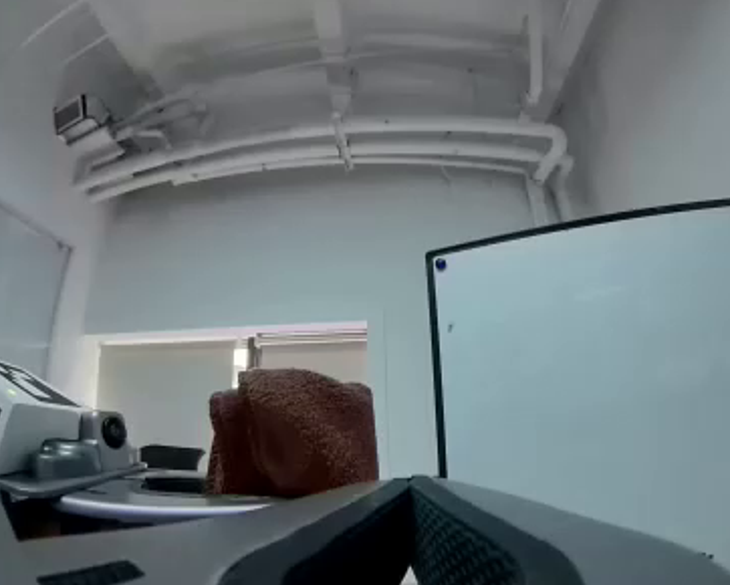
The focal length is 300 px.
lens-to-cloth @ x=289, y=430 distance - 0.11 m
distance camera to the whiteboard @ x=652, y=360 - 0.45 m
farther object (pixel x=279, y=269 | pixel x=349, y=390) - Pixel x=279, y=269
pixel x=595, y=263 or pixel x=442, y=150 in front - Pixel x=595, y=263
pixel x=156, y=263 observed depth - 2.07 m
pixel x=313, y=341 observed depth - 1.83 m
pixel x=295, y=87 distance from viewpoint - 2.18 m
